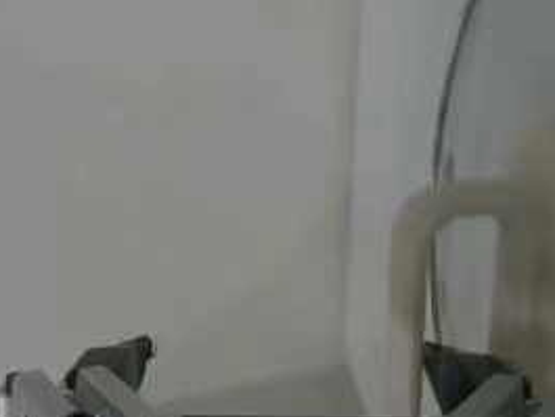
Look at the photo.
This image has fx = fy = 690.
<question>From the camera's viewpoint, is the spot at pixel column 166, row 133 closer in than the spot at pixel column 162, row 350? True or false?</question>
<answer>True</answer>
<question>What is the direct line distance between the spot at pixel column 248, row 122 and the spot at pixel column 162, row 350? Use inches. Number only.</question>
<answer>8.0</answer>
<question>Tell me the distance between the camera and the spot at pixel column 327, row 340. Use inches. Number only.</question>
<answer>22.6</answer>
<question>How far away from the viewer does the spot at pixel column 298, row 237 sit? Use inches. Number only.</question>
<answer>21.0</answer>
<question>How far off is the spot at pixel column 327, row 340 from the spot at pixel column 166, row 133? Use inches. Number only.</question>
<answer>8.6</answer>
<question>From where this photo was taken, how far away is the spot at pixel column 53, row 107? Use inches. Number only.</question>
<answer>18.6</answer>
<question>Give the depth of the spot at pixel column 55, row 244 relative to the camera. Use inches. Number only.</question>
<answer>20.3</answer>
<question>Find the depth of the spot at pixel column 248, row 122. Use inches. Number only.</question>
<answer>19.3</answer>
